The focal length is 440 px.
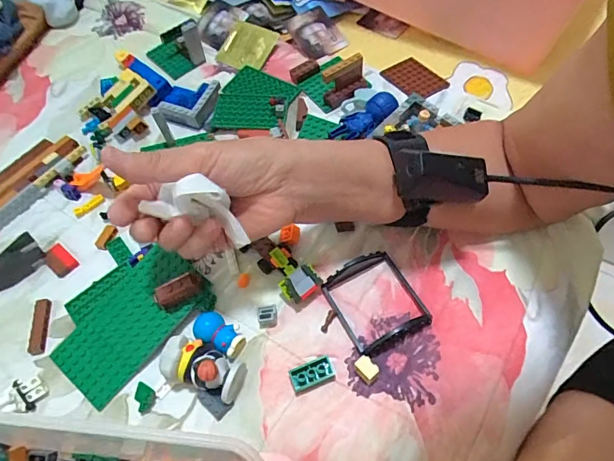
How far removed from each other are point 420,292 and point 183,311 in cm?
19.5

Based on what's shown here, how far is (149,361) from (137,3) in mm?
492

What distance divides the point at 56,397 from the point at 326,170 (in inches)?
10.89

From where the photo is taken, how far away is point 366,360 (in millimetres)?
327

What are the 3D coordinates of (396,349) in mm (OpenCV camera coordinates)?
(69, 92, 342)

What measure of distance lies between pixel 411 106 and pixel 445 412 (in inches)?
11.26

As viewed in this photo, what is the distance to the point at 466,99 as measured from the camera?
1.533ft

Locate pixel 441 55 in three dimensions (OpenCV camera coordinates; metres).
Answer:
(0.154, -0.201, 0.507)

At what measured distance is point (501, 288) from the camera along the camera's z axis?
368mm

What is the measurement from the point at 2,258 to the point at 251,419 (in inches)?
11.03

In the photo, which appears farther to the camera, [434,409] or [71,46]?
[71,46]

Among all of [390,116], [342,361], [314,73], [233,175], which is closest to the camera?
[233,175]

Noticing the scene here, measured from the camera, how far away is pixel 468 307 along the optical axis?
0.358 metres

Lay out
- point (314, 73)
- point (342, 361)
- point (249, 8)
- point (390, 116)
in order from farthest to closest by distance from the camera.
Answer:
point (249, 8) > point (314, 73) > point (390, 116) > point (342, 361)

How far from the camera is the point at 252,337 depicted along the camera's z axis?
35.8 cm

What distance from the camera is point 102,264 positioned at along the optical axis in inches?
16.25

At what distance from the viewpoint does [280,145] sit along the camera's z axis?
297mm

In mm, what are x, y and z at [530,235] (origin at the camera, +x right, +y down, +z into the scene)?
(201, 4, 397)

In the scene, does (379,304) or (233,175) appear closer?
(233,175)

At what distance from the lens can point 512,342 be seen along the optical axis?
340 mm

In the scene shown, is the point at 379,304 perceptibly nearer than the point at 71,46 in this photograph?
Yes

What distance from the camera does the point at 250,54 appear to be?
20.71 inches

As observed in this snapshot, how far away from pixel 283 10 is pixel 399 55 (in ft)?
0.516
